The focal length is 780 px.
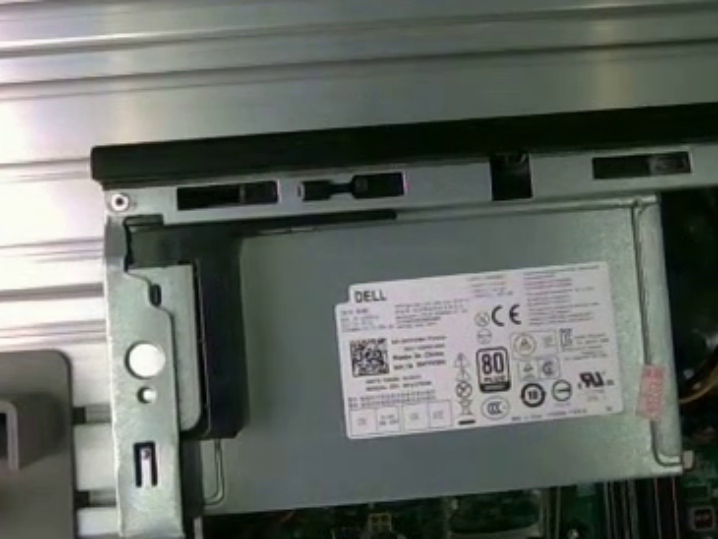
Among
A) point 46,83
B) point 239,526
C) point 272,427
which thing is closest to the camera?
point 272,427

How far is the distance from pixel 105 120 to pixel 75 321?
3.85 inches

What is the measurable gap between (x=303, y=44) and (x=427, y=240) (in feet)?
0.640

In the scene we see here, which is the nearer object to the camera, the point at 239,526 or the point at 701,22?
the point at 239,526

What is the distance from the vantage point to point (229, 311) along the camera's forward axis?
0.678ft

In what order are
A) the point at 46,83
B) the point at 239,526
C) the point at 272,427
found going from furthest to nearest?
the point at 46,83 → the point at 239,526 → the point at 272,427

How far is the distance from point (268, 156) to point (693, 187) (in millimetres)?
115

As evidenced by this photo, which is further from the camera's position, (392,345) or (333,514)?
(333,514)

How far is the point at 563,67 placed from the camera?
1.260 ft

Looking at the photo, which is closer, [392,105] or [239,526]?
[239,526]

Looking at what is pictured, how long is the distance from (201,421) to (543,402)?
0.094m

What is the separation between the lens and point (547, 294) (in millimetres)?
220

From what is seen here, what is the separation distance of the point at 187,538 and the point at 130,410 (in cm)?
3.6

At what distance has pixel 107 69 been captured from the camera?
372mm

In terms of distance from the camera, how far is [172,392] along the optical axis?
0.646 ft

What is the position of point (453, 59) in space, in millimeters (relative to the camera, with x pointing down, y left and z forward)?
(-102, -45, 381)

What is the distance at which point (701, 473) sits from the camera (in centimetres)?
36.3

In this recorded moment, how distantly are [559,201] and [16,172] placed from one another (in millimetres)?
267

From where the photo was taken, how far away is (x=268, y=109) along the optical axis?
37.5cm

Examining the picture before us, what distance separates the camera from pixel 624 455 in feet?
0.720

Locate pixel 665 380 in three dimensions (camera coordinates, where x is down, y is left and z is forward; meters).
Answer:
(0.031, -0.085, 0.221)

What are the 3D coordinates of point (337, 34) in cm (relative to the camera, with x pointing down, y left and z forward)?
(-11.4, 1.1, 37.9)

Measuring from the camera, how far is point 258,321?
21.3 centimetres
